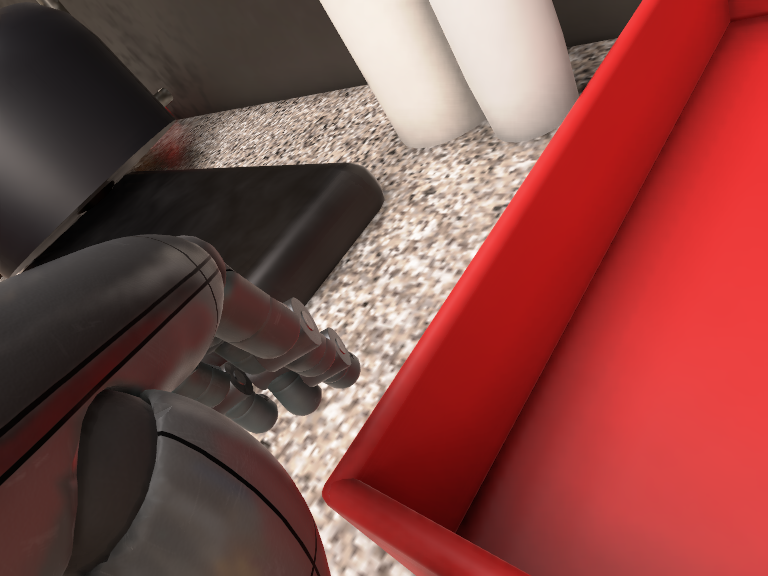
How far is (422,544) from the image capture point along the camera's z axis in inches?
6.26

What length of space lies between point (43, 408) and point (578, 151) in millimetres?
244

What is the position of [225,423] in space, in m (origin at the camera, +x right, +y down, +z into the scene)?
(-0.026, 0.022, 0.093)

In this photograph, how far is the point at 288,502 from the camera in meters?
0.095

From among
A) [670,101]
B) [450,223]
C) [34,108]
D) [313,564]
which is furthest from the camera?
[34,108]

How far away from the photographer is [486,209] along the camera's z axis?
41.0cm

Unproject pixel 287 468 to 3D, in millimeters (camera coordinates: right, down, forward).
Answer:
(-57, 106, 337)

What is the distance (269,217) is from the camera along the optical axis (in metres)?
0.474

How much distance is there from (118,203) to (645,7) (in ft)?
2.099

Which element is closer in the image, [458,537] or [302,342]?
[458,537]

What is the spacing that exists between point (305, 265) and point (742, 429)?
30.4 centimetres

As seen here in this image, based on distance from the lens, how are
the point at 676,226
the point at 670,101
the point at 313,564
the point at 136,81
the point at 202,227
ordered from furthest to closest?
the point at 136,81 > the point at 202,227 > the point at 670,101 > the point at 676,226 > the point at 313,564

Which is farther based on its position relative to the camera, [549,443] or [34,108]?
[34,108]

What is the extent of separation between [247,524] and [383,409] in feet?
0.380

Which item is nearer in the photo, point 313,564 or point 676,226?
point 313,564

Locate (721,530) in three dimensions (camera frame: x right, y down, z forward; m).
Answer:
(0.112, 0.081, 0.192)

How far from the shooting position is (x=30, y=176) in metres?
0.656

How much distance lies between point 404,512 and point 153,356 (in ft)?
0.331

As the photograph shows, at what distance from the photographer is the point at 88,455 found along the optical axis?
76 mm

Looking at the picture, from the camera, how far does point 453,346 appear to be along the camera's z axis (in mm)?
217

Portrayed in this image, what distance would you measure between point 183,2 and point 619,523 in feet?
2.729

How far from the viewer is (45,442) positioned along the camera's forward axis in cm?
7.0

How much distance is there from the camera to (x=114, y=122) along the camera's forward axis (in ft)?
2.304
